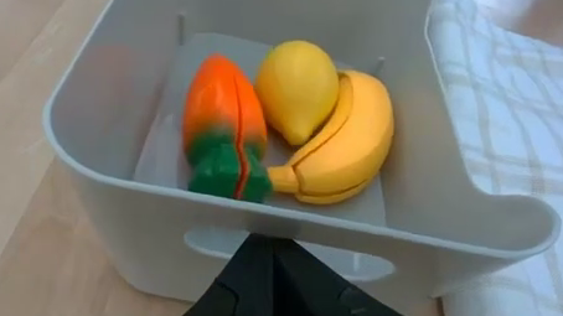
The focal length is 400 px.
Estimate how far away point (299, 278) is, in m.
0.078
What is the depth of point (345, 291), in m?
0.071
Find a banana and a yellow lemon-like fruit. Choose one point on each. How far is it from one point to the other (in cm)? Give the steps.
Banana: at (330, 169), depth ~ 18.4 cm
Yellow lemon-like fruit: at (298, 76), depth ~ 19.7 cm
Gap across the image ~ 4.8 cm
Depth gap = 19.7 - 18.4 = 1.3 cm
Total distance = sqrt(gap across the image**2 + depth gap**2) = sqrt(4.8**2 + 1.3**2) = 5.0 cm
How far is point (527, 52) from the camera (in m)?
0.300
